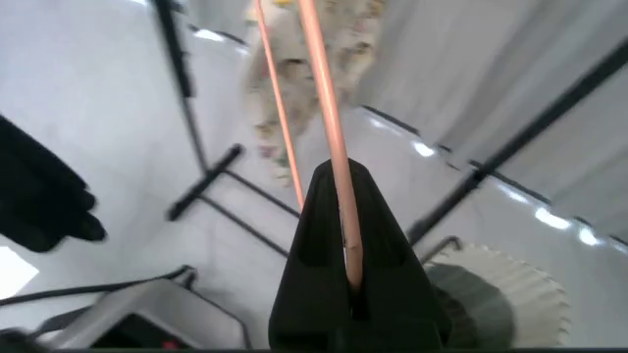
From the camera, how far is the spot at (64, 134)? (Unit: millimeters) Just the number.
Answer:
1262
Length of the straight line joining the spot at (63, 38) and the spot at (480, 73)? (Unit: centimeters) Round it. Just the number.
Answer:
189
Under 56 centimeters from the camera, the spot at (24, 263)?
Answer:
No
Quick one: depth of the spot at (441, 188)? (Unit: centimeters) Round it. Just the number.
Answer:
142
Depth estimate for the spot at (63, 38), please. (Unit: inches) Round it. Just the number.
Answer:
60
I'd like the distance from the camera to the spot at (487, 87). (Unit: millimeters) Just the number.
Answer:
1193
